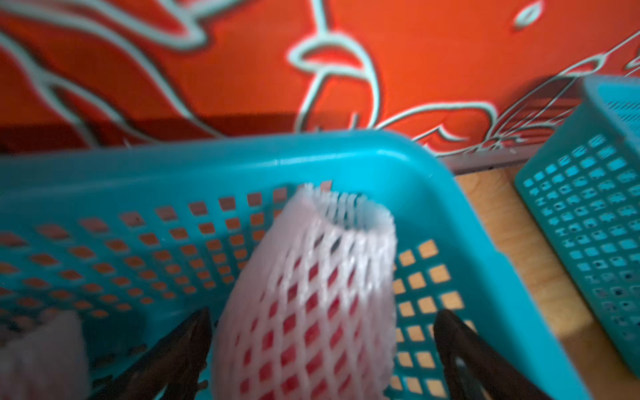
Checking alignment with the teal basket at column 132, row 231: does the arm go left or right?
left

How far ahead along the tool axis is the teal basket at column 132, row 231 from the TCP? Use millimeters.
6 millimeters

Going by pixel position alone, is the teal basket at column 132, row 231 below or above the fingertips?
above

